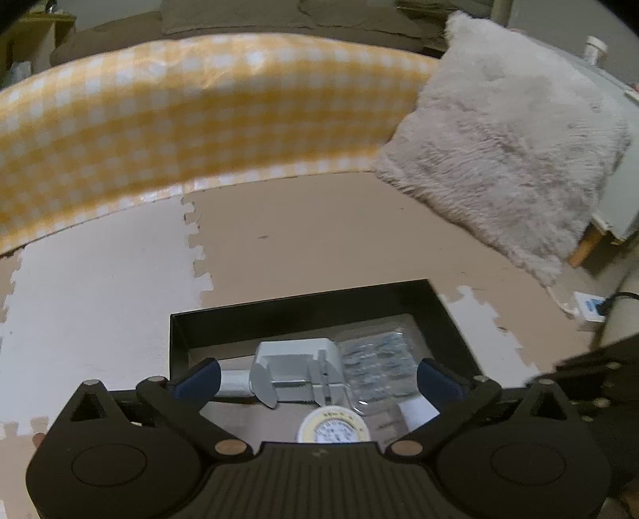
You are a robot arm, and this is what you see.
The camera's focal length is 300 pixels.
Taking depth into account, the spot at pixel (495,162) and the spot at pixel (191,296) are 41.6 cm apart.
The spot at pixel (152,287) lies at roughly 27.6 cm from the camera.
The spot at pixel (548,177) appears at a camera distance of 29.6 cm.
The spot at pixel (129,106) is at a depth of 23.8 cm.
